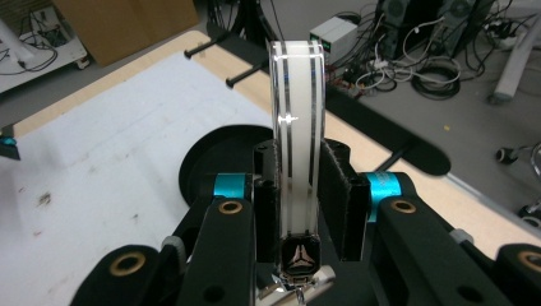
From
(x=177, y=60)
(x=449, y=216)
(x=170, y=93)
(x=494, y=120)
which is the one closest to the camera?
(x=449, y=216)

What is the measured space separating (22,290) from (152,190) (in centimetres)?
18.0

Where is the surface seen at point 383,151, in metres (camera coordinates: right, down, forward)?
(0.167, -0.002, 0.408)

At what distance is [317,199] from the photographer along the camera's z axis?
103 mm

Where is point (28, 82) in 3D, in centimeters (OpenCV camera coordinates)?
(-153.5, -44.7, 175.1)

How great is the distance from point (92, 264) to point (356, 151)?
38.0 cm

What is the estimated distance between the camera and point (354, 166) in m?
0.397

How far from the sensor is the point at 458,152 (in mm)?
1101

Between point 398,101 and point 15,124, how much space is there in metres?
1.351

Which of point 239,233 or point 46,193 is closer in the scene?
point 239,233

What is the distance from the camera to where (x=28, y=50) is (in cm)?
174.7

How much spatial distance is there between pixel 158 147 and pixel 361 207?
41.6 cm

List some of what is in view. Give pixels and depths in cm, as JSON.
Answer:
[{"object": "white key fob", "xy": [297, 128], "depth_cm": 9.4}]

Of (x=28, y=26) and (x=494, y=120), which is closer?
(x=494, y=120)

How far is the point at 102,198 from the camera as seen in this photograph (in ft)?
1.292

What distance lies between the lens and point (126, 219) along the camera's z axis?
0.367 m

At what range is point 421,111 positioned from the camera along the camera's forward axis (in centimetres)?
124.7

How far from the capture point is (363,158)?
40.3cm
